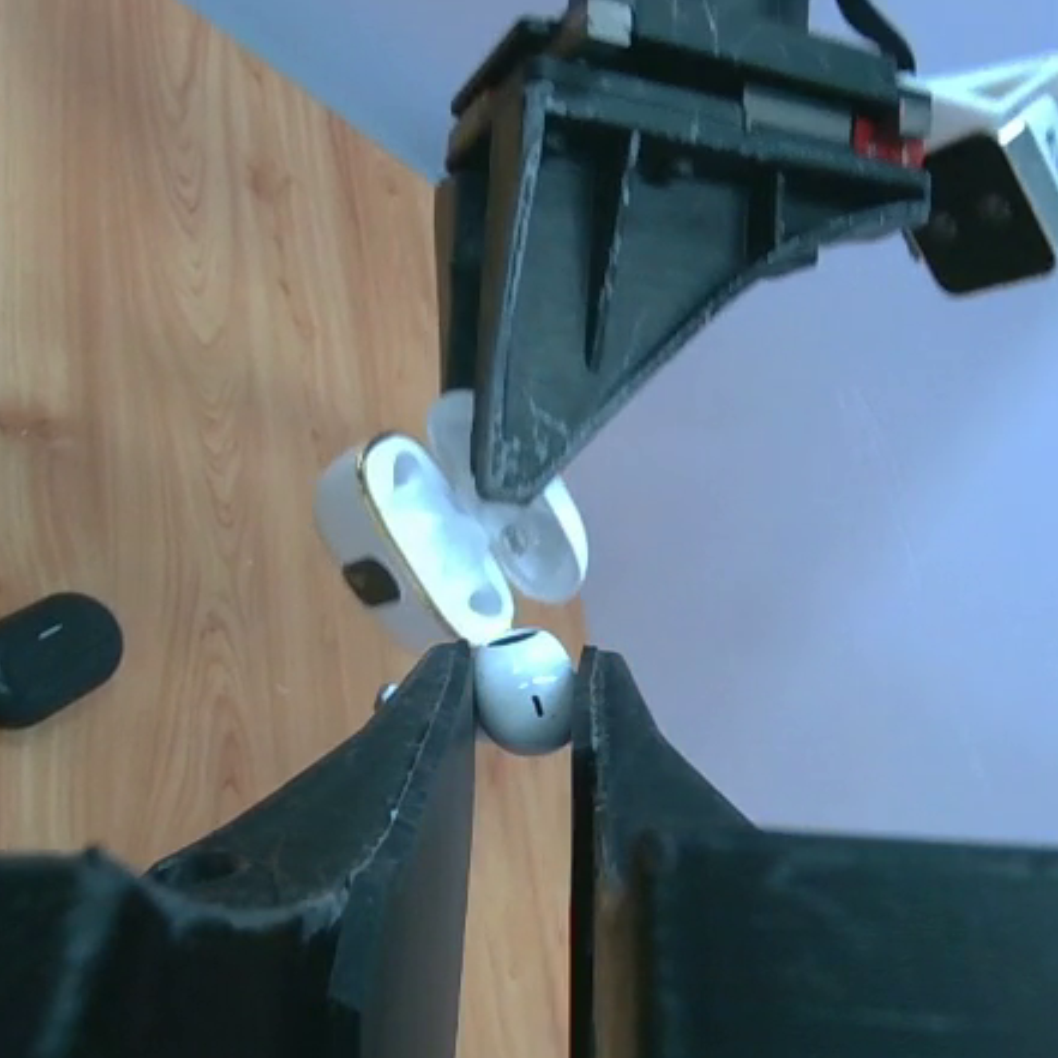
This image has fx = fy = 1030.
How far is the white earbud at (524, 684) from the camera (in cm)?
14.0
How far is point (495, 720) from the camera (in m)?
0.142
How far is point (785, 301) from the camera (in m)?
0.715
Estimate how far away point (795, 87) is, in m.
0.217
